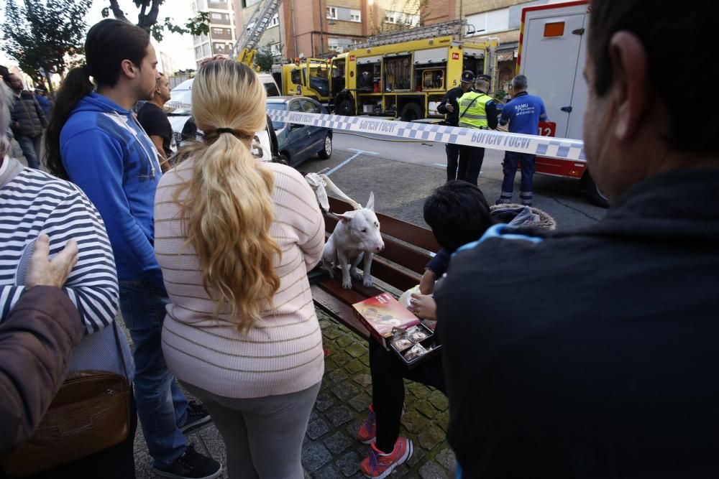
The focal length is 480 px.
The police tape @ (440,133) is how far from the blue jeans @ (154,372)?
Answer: Roughly 2.65 m.
